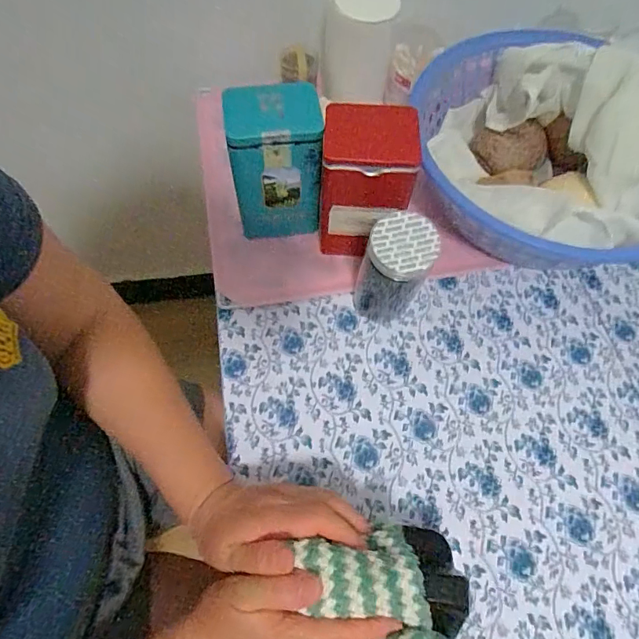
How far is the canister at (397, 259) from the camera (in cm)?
40.7
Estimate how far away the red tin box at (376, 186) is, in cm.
43.8
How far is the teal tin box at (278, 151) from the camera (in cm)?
44.3
